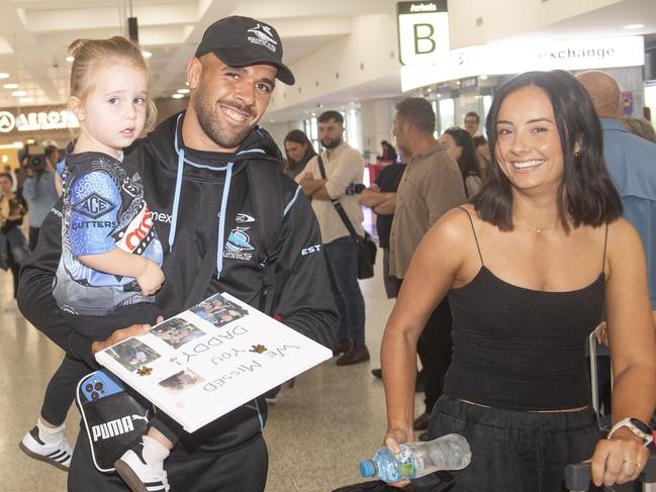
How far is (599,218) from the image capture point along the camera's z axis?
217 cm

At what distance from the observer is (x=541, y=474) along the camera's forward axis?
2.07m

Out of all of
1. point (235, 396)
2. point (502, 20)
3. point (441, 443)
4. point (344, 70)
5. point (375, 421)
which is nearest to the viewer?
point (235, 396)

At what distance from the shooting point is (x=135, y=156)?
221cm

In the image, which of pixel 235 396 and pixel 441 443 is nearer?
pixel 235 396

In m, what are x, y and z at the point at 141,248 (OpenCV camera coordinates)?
(-0.46, 0.00, 2.04)

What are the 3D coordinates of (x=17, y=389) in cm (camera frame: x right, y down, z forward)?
(-243, 112, 655)

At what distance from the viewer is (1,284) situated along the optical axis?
13.4 metres

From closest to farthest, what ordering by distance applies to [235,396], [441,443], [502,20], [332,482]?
[235,396], [441,443], [332,482], [502,20]

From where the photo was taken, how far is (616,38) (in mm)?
13055

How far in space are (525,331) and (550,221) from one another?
1.04ft

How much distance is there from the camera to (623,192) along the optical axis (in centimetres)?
355

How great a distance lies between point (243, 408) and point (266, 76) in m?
0.87

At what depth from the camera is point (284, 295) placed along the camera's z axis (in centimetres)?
223

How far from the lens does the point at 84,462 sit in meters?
2.16

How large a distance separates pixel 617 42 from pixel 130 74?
485 inches

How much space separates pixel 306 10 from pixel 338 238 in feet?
34.1

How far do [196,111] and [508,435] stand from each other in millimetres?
1152

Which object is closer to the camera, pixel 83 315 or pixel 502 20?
pixel 83 315

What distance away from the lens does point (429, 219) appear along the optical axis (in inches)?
203

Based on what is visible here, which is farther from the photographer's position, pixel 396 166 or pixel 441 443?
pixel 396 166

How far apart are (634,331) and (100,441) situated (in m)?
1.38

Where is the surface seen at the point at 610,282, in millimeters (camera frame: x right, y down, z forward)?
(735, 95, 2178)
